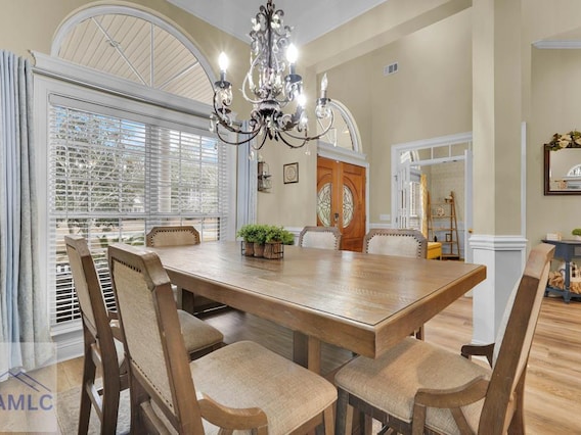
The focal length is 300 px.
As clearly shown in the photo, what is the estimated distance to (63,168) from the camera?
2353 mm

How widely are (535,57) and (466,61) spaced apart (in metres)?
0.84

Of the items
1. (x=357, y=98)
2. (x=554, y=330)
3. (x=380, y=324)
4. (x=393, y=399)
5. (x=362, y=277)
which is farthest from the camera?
(x=357, y=98)

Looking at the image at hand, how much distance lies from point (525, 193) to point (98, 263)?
204 inches

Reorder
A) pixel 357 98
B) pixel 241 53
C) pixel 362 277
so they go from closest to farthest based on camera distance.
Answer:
1. pixel 362 277
2. pixel 241 53
3. pixel 357 98

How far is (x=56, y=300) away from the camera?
2.34 meters

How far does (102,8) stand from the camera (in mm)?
2560

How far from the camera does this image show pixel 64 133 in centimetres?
235

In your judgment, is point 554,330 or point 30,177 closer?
point 30,177

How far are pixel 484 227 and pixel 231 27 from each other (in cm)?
334

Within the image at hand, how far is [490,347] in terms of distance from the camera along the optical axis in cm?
113

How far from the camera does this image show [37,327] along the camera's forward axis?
2131 mm

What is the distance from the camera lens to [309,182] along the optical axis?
12.5ft

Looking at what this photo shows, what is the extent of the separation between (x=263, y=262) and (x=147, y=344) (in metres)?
0.91

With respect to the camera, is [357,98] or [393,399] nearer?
[393,399]

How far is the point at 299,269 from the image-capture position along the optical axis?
1.47 m

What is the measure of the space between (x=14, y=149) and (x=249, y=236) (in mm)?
1746

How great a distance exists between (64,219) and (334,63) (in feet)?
10.6

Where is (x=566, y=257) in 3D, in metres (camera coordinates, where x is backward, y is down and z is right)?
(-3.78, 0.52, 3.53)

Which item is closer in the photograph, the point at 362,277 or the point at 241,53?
the point at 362,277

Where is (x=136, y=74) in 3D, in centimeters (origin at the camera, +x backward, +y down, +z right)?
(-281, -136, -145)

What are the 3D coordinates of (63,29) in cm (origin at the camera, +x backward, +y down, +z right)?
(-236, -150, -180)

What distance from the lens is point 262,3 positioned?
10.6ft
